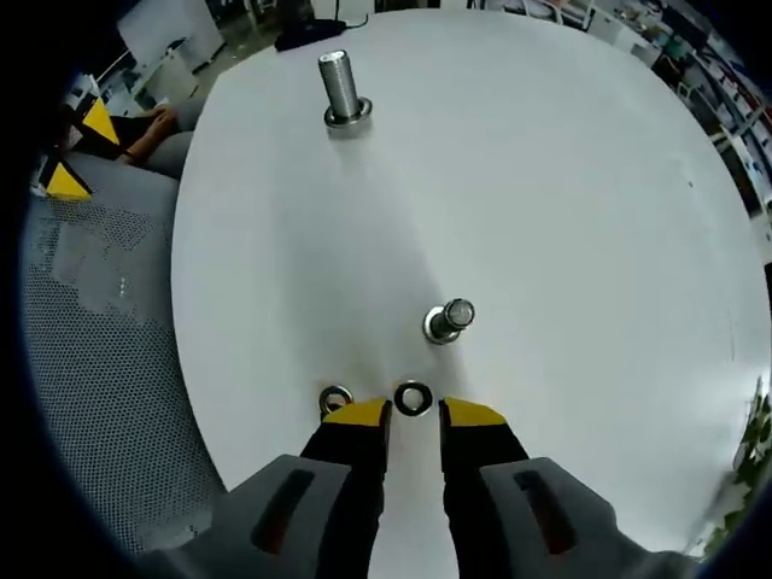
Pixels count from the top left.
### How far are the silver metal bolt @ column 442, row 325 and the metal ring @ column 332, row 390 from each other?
67 mm

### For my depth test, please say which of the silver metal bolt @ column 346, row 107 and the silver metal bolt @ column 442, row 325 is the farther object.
the silver metal bolt @ column 346, row 107

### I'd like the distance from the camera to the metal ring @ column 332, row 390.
124 mm

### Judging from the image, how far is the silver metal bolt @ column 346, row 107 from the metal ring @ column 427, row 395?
187 mm

